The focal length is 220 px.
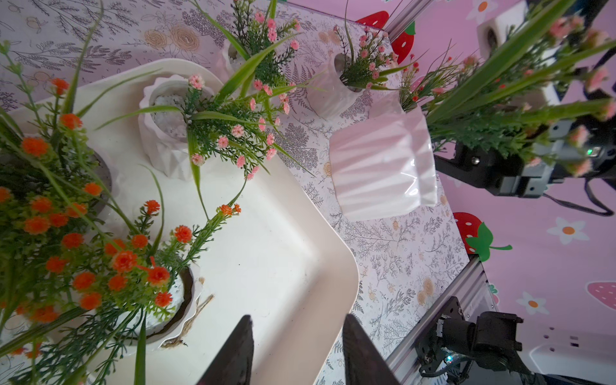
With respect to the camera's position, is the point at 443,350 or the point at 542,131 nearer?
the point at 542,131

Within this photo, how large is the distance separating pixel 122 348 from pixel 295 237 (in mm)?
232

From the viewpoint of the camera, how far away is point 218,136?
0.189 meters

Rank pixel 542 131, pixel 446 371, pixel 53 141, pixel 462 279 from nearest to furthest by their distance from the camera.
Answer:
pixel 53 141 < pixel 542 131 < pixel 446 371 < pixel 462 279

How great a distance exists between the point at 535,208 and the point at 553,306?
0.243 metres

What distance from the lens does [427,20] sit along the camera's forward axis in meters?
0.660

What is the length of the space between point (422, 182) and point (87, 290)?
0.220 metres

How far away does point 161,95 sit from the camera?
0.747 ft

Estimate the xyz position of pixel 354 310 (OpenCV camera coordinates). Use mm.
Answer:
(82, 196, 382)

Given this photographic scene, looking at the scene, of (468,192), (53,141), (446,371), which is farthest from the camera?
(468,192)

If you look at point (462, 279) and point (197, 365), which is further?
point (462, 279)

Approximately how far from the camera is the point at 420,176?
6.70 inches

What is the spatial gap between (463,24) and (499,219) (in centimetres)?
50.3

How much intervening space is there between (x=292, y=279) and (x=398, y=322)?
25.7 cm

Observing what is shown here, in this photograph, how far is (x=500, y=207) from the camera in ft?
2.015

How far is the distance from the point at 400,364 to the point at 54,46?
2.259 ft

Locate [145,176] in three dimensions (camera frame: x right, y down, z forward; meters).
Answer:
(-0.199, -0.018, 0.259)

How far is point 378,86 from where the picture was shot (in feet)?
1.209

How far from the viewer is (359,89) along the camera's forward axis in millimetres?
384

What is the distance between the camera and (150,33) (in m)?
0.307

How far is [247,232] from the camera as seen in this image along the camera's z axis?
31.1 cm

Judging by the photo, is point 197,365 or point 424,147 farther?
point 197,365

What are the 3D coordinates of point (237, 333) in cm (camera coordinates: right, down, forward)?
(-2.6, 4.9, 7.8)
